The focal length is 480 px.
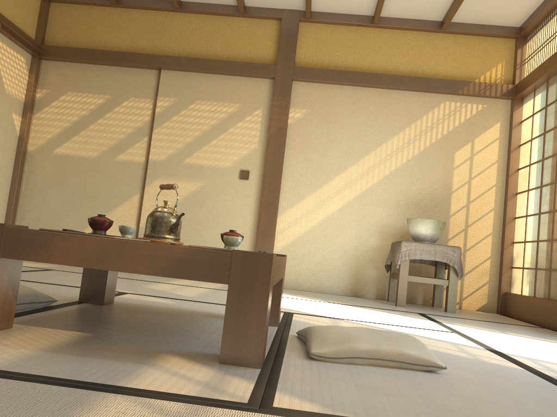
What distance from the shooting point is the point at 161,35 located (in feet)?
17.6

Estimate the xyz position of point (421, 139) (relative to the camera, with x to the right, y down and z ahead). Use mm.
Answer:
(1505, -731, 5084)

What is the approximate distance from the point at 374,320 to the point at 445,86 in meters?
3.04

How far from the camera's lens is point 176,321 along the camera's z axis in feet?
7.11

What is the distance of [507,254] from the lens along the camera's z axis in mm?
4844

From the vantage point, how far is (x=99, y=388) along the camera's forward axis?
1.11 meters

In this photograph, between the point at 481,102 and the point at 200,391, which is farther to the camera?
the point at 481,102

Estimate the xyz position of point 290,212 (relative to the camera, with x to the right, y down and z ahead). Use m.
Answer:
(0.13, 0.04, 5.09)

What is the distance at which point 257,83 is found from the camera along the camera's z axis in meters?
5.25

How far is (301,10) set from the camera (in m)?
5.22

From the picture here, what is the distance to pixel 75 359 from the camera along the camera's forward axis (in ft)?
4.37

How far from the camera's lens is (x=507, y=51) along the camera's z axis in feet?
16.8

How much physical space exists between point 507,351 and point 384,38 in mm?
3815

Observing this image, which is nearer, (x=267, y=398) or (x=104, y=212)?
(x=267, y=398)

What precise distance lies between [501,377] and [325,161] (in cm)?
357

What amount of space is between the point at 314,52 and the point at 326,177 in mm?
1382

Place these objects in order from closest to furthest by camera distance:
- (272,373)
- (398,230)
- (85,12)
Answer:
(272,373) < (398,230) < (85,12)

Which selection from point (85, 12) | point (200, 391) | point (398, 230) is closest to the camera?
point (200, 391)

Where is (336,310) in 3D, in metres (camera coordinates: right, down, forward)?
(0.41, 0.72, 3.40)

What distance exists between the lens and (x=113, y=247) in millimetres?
1524

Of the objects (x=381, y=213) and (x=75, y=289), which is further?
(x=381, y=213)

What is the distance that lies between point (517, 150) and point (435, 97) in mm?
991

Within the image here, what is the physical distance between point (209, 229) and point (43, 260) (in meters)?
3.59
